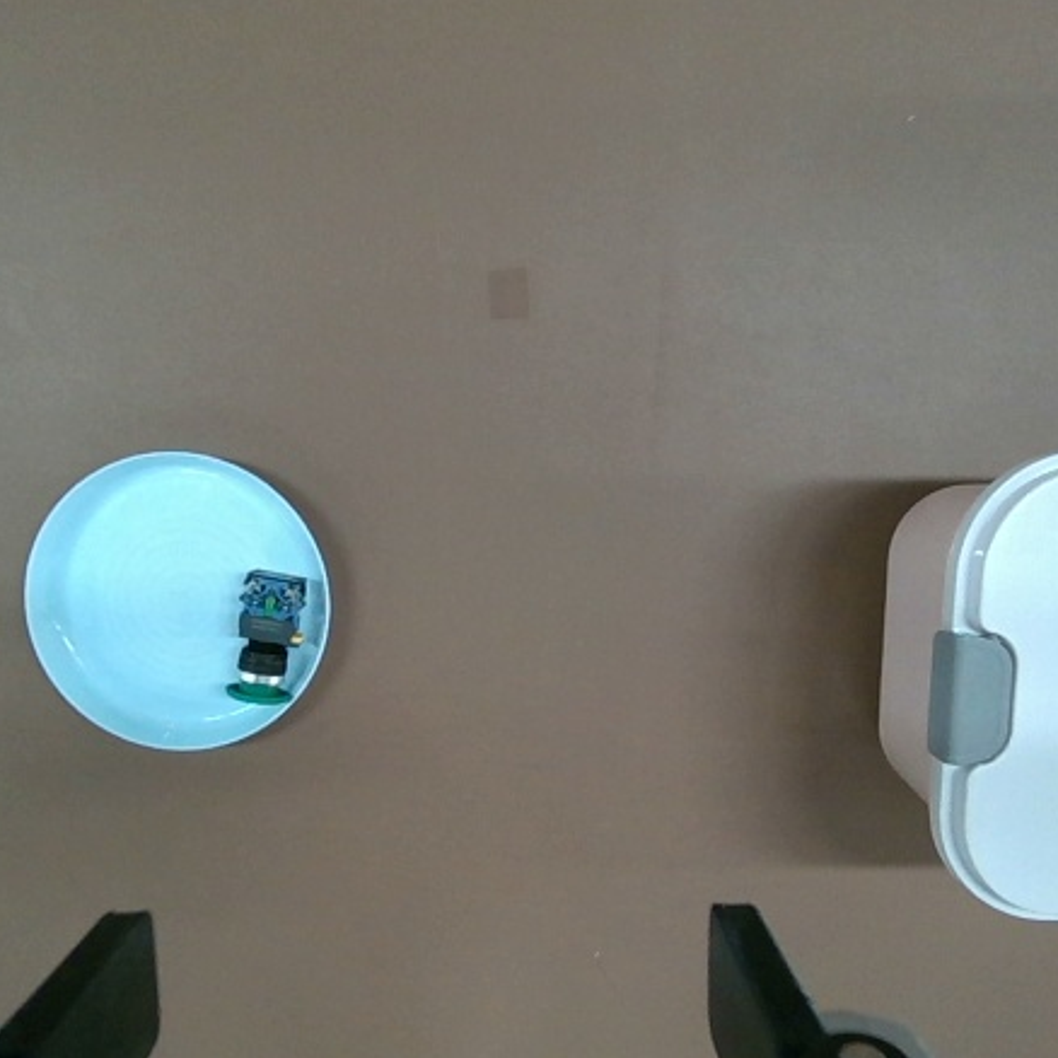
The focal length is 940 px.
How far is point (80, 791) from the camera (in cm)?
59.6
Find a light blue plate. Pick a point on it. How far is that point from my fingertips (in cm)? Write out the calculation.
Where the fingertips would meet: pixel (439, 924), depth ~ 16.4 cm
Light blue plate: pixel (143, 554), depth ~ 57.6 cm
Forward = object depth - fingertip depth = 57.6 - 16.4 = 41.2 cm
Right of the fingertips ~ -20.8 cm
Down from the fingertips ~ -7.2 cm
Straight-line distance = sqrt(forward**2 + right**2 + down**2) = sqrt(41.2**2 + (-20.8)**2 + (-7.2)**2) = 46.7 cm
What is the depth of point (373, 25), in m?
0.54
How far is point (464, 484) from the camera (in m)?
0.58
